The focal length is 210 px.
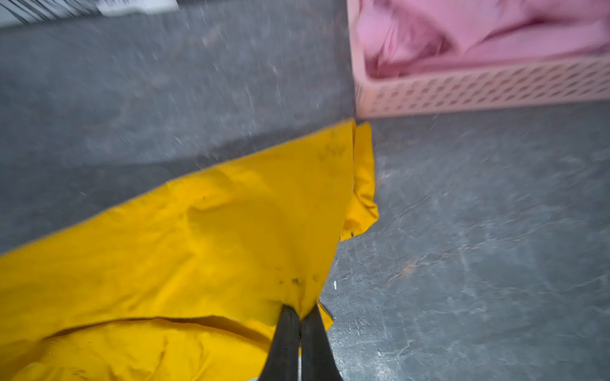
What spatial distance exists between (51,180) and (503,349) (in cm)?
61.6

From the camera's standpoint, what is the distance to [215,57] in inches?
12.20

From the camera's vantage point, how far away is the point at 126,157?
30.6cm

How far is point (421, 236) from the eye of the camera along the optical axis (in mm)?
249

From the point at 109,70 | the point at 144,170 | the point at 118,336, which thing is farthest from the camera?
the point at 109,70

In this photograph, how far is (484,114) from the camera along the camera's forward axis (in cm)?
25.9

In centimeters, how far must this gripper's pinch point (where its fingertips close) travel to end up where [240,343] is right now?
16.2

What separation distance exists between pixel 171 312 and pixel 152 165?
0.184 metres

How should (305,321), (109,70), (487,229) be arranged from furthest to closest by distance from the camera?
1. (109,70)
2. (487,229)
3. (305,321)

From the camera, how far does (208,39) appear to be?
0.315 metres

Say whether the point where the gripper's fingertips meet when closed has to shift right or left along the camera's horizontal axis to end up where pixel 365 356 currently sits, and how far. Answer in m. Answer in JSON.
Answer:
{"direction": "right", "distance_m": 0.074}

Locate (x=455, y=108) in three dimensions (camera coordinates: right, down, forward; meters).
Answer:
(0.183, -0.090, 0.250)

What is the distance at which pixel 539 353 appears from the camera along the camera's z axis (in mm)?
222

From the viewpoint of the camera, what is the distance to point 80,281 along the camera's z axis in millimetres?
231

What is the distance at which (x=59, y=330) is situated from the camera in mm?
218

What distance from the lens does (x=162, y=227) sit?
0.788 feet

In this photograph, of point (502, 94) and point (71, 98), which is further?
point (71, 98)

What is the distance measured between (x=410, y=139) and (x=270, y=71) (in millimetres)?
204

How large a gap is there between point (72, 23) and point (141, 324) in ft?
1.492

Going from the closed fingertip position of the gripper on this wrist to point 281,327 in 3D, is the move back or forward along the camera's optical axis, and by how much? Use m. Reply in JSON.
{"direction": "back", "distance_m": 0.020}

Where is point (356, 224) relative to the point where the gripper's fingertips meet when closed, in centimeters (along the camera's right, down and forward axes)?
(6.6, -1.3, 15.5)

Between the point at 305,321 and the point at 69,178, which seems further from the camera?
the point at 69,178

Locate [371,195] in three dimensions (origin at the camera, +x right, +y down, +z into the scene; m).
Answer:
(0.086, 0.006, 0.252)

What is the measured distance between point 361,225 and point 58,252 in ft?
1.123

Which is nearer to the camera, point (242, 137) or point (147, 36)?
point (242, 137)

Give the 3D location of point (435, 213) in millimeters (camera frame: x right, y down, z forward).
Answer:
(160, 25, 251)

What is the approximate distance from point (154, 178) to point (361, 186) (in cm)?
27.7
